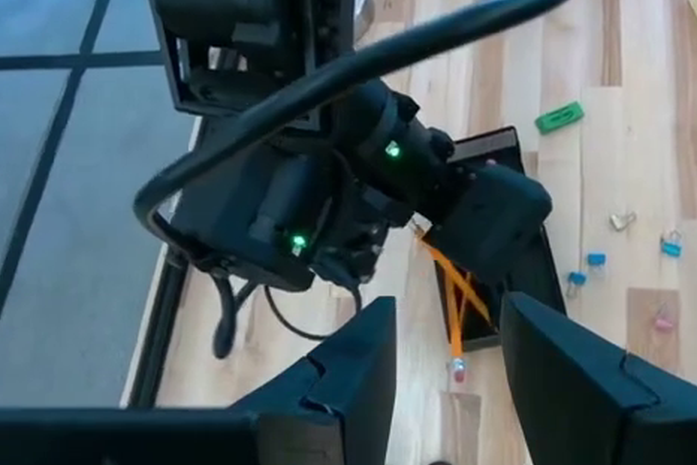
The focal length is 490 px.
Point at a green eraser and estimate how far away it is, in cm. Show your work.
Location: (561, 117)
Edge pixels: (537, 127), (581, 108)
Size in pixels = √((581 − 537)² + (127 − 108)²) = 48 px
Physical size ≈ 5.1 cm
Distance = focal length × physical size / size in pixels = 490 × 5.1 / 48 = 52.1 cm
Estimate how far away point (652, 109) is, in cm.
51.4
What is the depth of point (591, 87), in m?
0.537
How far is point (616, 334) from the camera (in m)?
0.455
